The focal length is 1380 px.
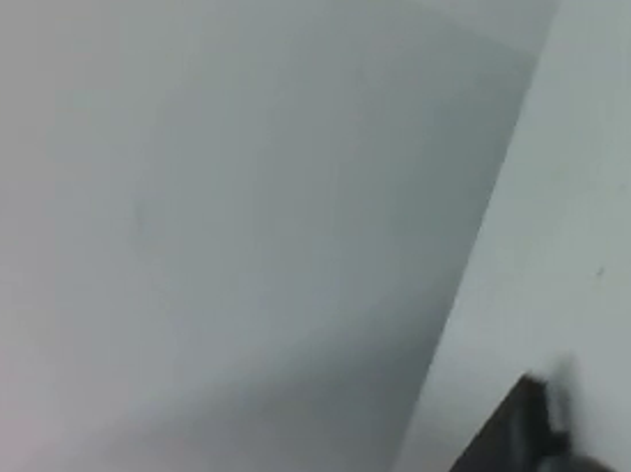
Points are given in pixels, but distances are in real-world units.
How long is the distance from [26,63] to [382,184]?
0.32 m

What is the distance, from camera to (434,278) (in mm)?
1241

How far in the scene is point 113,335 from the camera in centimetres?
115.2

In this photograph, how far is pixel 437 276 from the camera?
1.24m

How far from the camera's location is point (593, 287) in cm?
89.9

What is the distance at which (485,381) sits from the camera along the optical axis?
1.03 metres

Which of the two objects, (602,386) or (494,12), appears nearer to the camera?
(602,386)

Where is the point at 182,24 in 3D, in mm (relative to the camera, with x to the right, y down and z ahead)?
(-110, -176, 1154)

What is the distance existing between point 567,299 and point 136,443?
41.3 cm

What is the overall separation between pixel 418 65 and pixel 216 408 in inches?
13.66

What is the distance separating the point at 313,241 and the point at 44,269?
22.5 centimetres

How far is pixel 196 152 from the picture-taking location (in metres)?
1.16

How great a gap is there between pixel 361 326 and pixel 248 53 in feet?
0.85

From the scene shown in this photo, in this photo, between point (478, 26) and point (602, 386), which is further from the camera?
point (478, 26)

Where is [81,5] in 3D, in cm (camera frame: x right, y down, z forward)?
(-18.6, -18.5, 112.7)

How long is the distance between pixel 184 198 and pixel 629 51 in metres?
0.40

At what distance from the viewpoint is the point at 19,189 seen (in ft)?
3.69

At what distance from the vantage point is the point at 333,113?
3.944 ft

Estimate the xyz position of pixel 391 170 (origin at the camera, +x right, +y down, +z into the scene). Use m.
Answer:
(0.066, -0.058, 1.222)

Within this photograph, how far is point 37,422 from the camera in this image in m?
1.14
